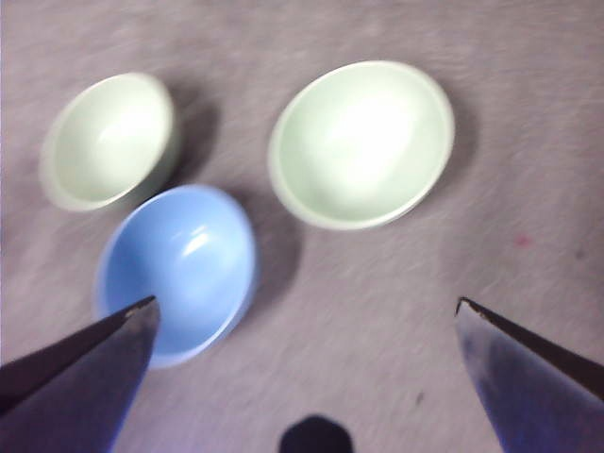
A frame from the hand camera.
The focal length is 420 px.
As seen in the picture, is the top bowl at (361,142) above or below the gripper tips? above
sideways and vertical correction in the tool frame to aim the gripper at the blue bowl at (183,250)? 116 millimeters to the left, 93 millimeters down
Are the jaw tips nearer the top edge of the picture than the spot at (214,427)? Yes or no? yes
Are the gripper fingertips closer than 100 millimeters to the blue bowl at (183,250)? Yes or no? no
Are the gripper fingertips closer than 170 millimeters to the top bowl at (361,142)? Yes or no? no
